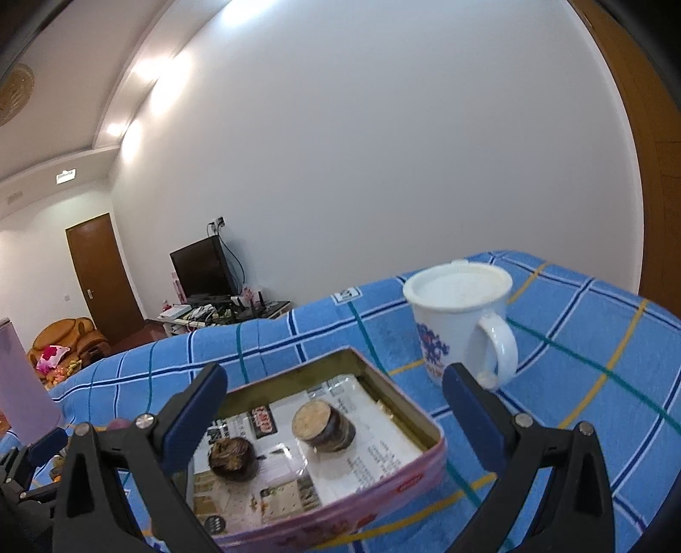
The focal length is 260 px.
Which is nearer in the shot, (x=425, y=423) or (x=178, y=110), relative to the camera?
(x=425, y=423)

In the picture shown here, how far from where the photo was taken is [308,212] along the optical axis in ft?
4.383

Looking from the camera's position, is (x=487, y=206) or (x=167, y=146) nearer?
(x=487, y=206)

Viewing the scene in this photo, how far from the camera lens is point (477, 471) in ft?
0.408

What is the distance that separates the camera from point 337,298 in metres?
0.340

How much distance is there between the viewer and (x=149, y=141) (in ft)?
6.181

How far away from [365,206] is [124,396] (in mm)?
1149

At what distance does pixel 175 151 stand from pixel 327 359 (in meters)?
2.369

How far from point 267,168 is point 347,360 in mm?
1391

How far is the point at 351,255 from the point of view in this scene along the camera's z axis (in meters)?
1.309

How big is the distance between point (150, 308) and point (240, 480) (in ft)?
13.958

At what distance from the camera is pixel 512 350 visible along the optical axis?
15.2 cm

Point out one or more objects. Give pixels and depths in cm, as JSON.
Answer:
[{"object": "rough dark round fruit", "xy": [234, 460], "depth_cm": 16.3}, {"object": "white ceramic mug", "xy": [460, 323], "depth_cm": 17.7}, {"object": "shallow rectangular metal tin", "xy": [430, 451], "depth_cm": 11.6}]

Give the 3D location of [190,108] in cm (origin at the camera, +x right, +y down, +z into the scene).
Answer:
(-111.3, -143.8, 144.9)

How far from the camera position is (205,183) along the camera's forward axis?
1657 millimetres

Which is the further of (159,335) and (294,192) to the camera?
(159,335)

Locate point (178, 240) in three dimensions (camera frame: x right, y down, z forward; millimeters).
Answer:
(-1446, -485, 2124)

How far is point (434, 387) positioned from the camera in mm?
225
